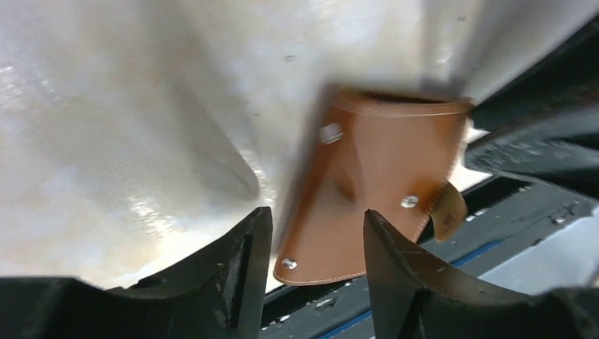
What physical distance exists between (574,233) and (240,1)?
426 mm

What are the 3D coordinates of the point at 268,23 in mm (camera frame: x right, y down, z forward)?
(-9, -43, 105)

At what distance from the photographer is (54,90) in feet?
0.32

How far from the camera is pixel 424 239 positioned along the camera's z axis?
246 mm

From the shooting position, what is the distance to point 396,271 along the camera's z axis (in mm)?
85

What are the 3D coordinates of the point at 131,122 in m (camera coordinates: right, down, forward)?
(-0.051, -0.014, 0.110)

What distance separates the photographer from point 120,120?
0.11 meters

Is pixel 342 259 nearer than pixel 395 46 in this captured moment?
No

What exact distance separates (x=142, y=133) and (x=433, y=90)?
0.12 m

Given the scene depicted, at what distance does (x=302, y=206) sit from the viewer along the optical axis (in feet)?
0.52

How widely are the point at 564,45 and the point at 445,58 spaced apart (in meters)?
0.04

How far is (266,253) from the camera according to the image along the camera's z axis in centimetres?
13.7

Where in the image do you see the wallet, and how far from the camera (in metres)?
(371, 190), 0.159 metres

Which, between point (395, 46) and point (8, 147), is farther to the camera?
point (395, 46)

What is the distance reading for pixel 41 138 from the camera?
0.10m

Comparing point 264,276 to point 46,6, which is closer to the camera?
point 46,6

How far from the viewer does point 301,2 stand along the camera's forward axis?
0.344ft

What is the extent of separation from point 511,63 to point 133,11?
0.506 ft
